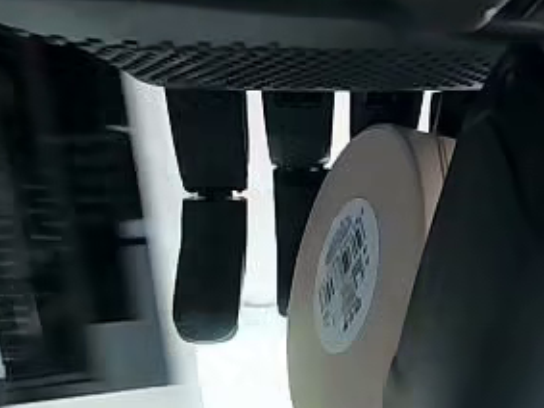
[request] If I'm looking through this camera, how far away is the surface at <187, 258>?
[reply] 16 cm
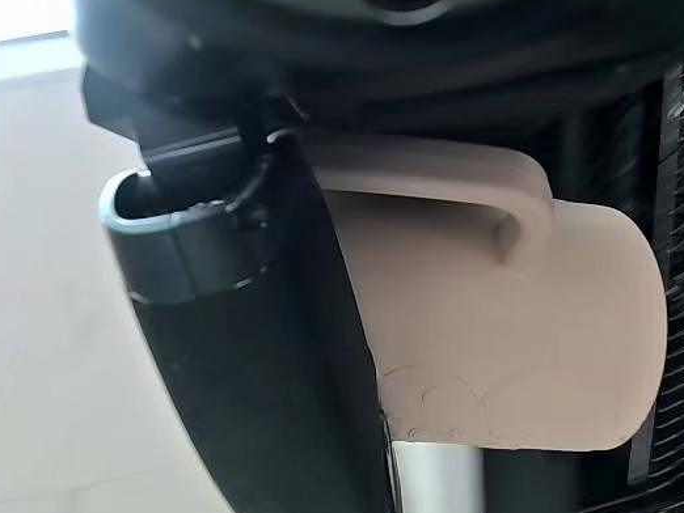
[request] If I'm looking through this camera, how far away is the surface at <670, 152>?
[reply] 33 cm
